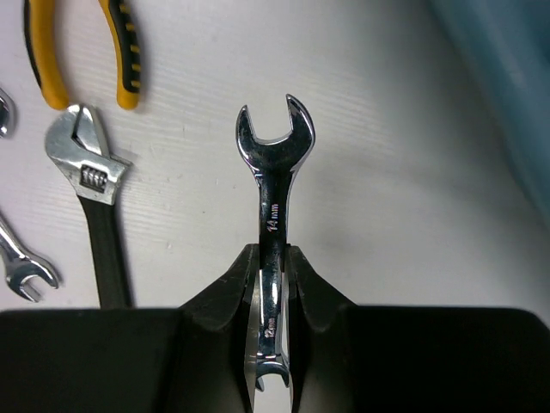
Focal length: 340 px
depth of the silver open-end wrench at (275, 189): 5.0 inches.
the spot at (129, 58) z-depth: 7.3 inches.
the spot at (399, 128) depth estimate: 8.5 inches.
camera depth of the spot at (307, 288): 3.6 inches.
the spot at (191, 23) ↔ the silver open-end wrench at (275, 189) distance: 5.0 inches.
